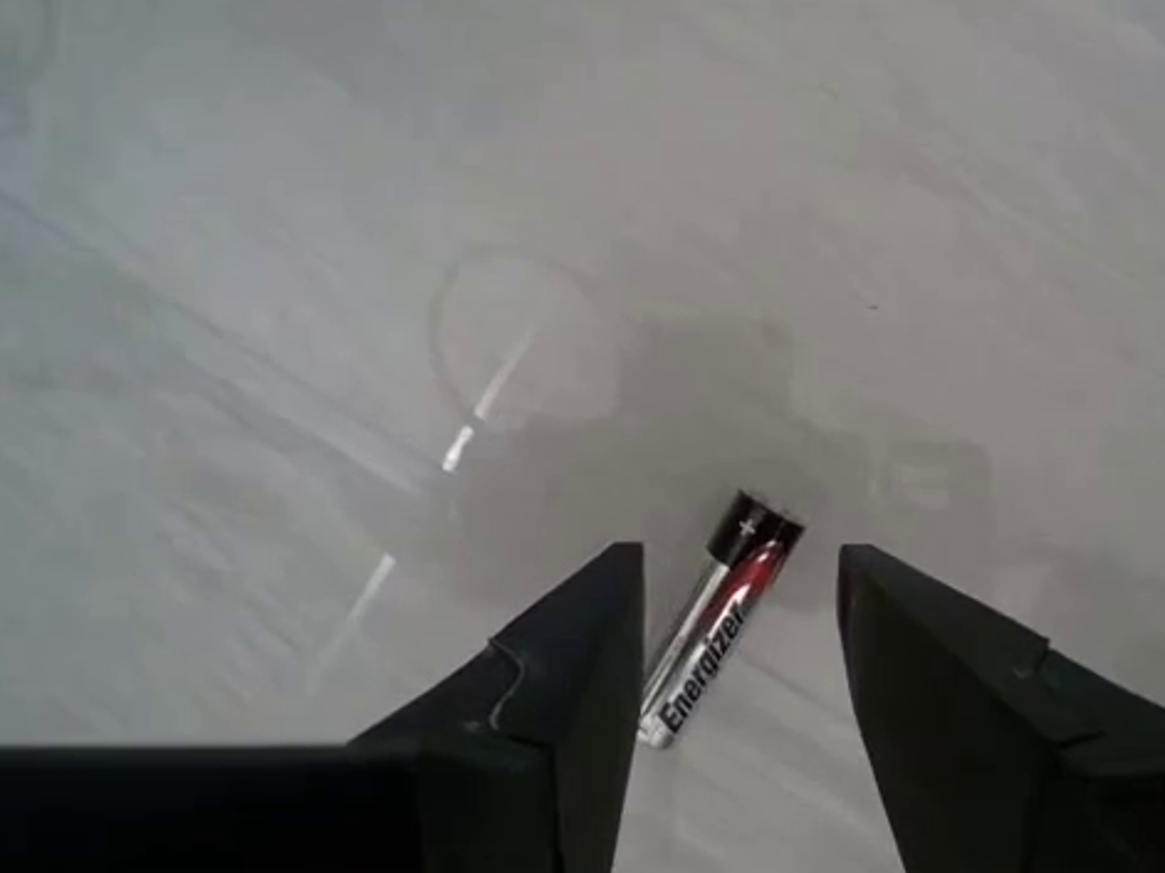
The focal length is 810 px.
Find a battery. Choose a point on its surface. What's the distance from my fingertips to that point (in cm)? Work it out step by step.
Where the fingertips would meet: at (743, 571), depth ≈ 10.9 cm
Battery: at (755, 535), depth ≈ 15.1 cm
Forward = object depth − fingertip depth = 15.1 − 10.9 = 4.2 cm
Right of the fingertips ≈ 0.6 cm
Down from the fingertips ≈ 0.0 cm
Distance = √(forward² + right² + down²) = √(4.2² + 0.6² + 0.0²) = 4.2 cm
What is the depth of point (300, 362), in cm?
16.0
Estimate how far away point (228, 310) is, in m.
0.16
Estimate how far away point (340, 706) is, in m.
0.16
